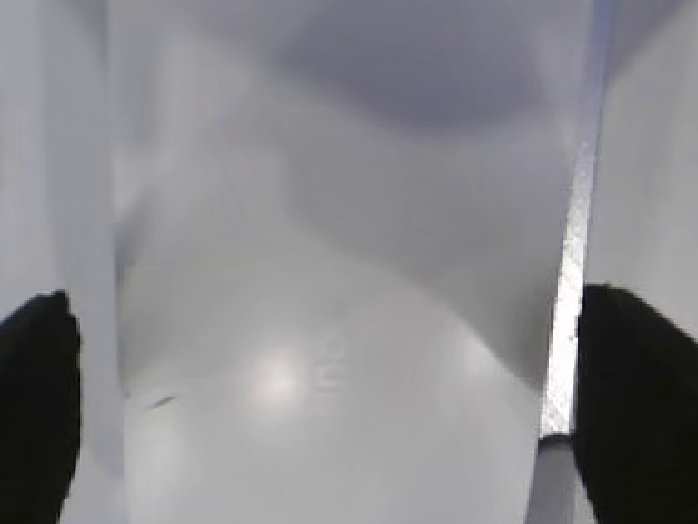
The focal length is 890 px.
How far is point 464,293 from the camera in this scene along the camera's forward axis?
12.3cm

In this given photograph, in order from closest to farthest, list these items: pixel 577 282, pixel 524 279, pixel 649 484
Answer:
1. pixel 649 484
2. pixel 524 279
3. pixel 577 282

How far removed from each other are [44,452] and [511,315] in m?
0.063

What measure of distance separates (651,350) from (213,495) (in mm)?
71

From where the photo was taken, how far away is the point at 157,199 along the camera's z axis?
0.117 meters

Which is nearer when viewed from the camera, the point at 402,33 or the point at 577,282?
the point at 402,33

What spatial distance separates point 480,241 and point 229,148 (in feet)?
0.117

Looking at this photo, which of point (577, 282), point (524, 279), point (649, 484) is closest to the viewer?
point (649, 484)

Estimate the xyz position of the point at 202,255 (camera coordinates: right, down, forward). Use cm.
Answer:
(-2.0, -0.1, 12.0)

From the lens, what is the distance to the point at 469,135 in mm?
114

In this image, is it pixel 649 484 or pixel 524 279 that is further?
pixel 524 279

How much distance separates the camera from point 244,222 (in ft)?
0.387

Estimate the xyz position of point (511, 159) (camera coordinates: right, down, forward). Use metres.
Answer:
(0.021, -0.013, 0.115)

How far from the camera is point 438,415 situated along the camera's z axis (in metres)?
0.133

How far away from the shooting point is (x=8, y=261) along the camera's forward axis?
162 mm

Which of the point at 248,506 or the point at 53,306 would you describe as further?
the point at 248,506

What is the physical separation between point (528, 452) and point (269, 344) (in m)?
0.042

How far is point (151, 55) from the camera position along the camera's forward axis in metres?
0.110

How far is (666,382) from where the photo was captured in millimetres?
95

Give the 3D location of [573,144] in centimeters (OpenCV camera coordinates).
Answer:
(2.9, -1.5, 11.5)

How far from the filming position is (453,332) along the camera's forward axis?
0.413 ft

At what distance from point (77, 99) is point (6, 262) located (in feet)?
0.114

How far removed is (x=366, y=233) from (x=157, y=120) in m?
0.031
